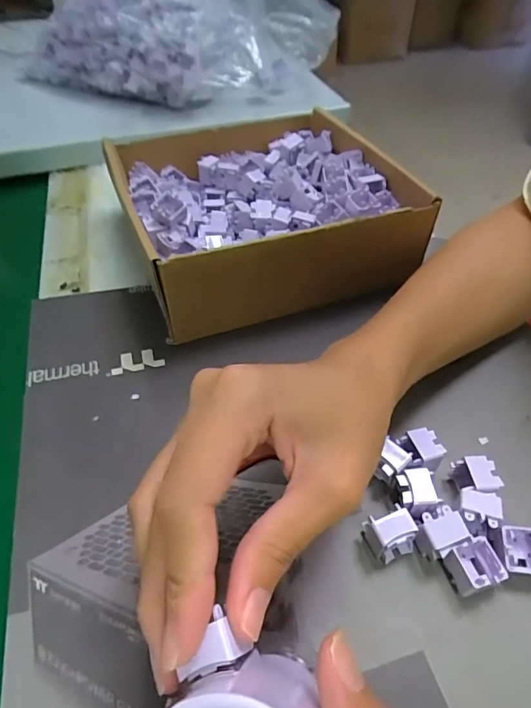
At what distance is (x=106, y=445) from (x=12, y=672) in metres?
0.110

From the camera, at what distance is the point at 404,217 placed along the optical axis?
12.44 inches

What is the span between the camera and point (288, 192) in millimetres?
381

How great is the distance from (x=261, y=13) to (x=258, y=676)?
0.577 m

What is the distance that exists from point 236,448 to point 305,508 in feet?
0.117

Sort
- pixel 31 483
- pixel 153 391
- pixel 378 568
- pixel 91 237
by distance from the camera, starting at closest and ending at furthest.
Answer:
pixel 378 568, pixel 31 483, pixel 153 391, pixel 91 237

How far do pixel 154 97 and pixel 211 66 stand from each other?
7.9 centimetres

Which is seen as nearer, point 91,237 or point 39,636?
point 39,636

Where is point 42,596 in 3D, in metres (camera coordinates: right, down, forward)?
(-0.100, 0.109, 0.210)

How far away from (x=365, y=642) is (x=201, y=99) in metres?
0.553

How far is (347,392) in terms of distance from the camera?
0.617 ft

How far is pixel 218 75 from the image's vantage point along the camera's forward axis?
53.8 cm

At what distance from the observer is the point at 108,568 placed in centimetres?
21.9

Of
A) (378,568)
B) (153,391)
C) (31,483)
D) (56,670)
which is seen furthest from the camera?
(153,391)

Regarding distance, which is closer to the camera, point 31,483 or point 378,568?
point 378,568

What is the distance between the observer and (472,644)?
19.8 cm

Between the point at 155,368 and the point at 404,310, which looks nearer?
the point at 404,310

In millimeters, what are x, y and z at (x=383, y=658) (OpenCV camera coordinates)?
(50, 130, 195)

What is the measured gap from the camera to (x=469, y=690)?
0.188 meters

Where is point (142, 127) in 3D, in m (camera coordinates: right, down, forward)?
(-0.155, -0.286, 0.593)

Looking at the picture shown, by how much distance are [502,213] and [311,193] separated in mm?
148

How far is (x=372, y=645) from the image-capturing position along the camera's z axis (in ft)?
0.650

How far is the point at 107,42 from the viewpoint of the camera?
1.785ft
